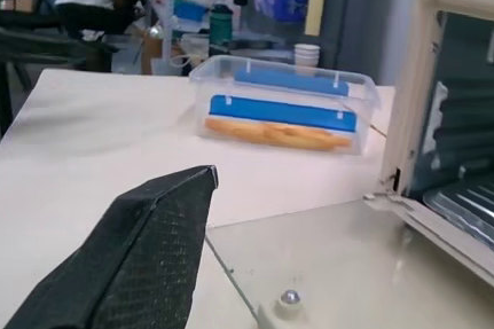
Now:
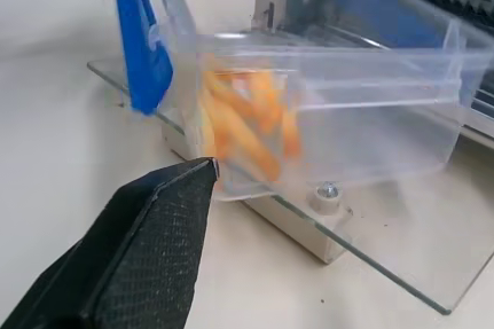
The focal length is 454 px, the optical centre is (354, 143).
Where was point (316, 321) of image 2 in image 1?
out of view
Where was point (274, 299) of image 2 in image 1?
out of view
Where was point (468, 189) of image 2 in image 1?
out of view
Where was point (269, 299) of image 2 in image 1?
out of view
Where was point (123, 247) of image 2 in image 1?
on the gripper
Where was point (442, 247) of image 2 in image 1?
out of view
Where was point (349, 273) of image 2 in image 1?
out of view
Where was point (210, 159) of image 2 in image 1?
on the gripper
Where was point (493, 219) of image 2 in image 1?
out of view
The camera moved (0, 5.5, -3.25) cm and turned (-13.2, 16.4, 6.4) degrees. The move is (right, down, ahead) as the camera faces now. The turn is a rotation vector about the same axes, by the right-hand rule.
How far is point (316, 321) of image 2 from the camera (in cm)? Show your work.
In image 1: out of view, so can't triangulate
Depth by eye ≈ 18.4 cm
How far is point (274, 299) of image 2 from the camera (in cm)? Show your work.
In image 1: out of view, so can't triangulate
Depth by eye ≈ 19.0 cm
